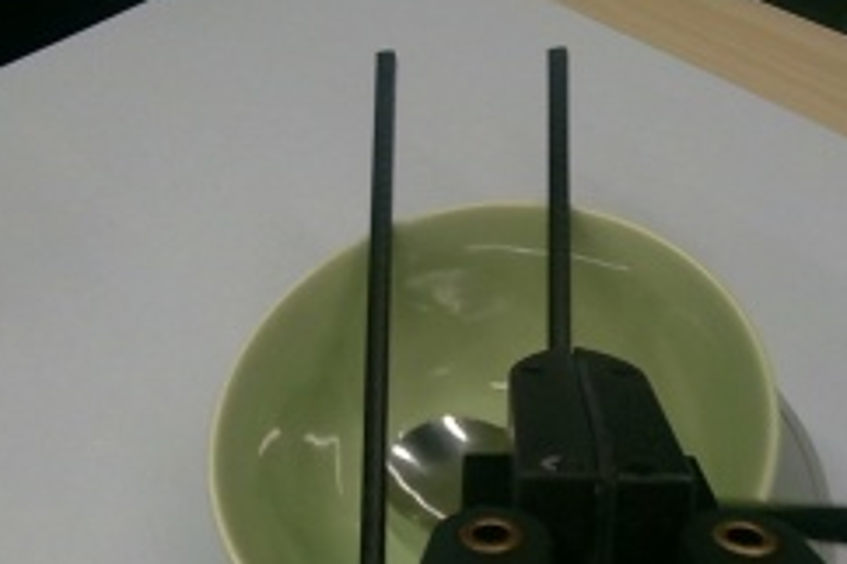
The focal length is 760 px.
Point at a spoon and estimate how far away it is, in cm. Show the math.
Position in the image: (428, 453)
Endpoints: (397, 510), (472, 418)
Size in pixels = sqrt((472 - 397)^2 + (510 - 418)^2) = 119 px
Real size: about 3.3 cm
Distance from the camera = focal length * real size / size in pixels = 760 * 3.3 / 119 = 21.1 cm
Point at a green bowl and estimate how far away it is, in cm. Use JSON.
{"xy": [659, 317], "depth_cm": 19.5}
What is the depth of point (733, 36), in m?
0.393
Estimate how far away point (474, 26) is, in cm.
38.3
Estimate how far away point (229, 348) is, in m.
0.271
